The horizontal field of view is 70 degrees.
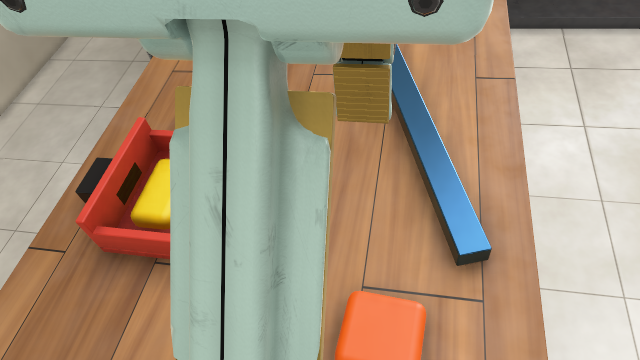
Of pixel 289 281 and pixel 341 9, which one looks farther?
pixel 289 281

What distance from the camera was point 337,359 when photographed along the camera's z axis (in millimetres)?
376

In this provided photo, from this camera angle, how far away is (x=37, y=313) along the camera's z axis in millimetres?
461

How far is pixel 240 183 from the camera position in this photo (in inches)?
3.04

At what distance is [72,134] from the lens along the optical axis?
69.97 inches

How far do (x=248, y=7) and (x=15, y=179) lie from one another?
1933 millimetres

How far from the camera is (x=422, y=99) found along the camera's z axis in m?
0.558

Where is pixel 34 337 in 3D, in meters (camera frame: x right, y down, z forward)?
(-0.278, 0.153, 0.445)

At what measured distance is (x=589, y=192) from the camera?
1334mm

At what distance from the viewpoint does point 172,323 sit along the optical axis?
0.096 m

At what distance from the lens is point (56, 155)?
67.41 inches

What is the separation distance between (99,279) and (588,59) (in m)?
1.809

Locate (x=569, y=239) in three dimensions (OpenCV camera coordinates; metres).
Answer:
(0.681, 0.162, 1.248)

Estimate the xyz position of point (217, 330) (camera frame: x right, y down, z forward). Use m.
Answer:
(-0.018, 0.027, 0.082)

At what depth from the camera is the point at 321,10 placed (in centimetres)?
6.2

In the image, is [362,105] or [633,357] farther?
[633,357]

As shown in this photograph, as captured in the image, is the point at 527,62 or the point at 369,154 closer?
the point at 369,154

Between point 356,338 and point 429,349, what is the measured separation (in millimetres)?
66

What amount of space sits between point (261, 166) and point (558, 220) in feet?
4.578

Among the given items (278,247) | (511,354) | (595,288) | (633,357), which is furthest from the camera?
(595,288)

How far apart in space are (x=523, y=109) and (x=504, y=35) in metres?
1.020

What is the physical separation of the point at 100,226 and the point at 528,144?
135.5 centimetres

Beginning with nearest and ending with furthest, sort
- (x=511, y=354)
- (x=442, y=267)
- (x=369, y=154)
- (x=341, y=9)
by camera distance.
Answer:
1. (x=341, y=9)
2. (x=511, y=354)
3. (x=442, y=267)
4. (x=369, y=154)
